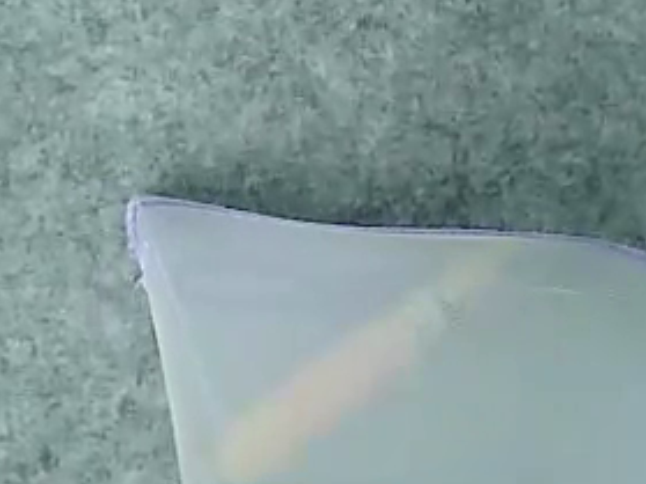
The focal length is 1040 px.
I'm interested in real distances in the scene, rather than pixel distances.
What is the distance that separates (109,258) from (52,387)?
0.123ft

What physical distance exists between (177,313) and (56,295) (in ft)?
0.156

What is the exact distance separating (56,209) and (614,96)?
0.155 m

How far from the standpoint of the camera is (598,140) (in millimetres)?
296

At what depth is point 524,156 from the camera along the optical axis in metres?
0.293

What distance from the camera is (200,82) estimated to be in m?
0.285

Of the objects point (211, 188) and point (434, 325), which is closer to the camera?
point (434, 325)

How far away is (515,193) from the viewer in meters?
0.291

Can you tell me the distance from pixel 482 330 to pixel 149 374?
8.9 centimetres

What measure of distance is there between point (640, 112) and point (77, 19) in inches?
6.09

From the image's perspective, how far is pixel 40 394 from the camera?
0.269m

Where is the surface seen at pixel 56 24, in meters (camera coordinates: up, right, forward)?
(0.057, -0.070, 0.282)

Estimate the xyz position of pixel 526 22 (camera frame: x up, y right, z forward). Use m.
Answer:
(0.059, 0.056, 0.298)

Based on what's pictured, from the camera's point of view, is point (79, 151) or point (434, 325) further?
point (79, 151)

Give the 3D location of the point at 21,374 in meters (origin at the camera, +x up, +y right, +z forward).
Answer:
(-0.034, -0.079, 0.269)

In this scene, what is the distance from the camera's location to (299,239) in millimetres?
272

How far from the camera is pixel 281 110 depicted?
28.6cm

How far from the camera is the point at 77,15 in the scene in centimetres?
28.3

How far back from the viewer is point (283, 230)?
275mm

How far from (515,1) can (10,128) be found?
141 mm

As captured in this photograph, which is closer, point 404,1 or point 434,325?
point 434,325
